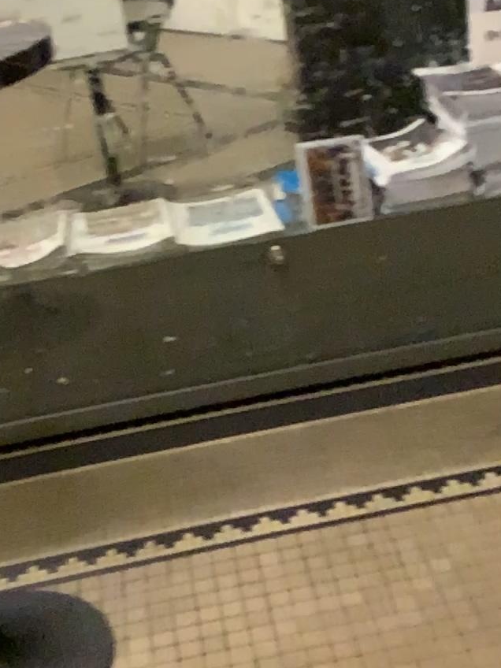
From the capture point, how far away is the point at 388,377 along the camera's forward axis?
3.07m

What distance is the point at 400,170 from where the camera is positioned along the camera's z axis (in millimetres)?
2963

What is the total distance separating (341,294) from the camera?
305 centimetres

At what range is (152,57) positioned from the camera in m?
2.75

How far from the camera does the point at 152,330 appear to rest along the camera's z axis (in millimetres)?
3014

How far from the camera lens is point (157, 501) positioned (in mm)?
2726
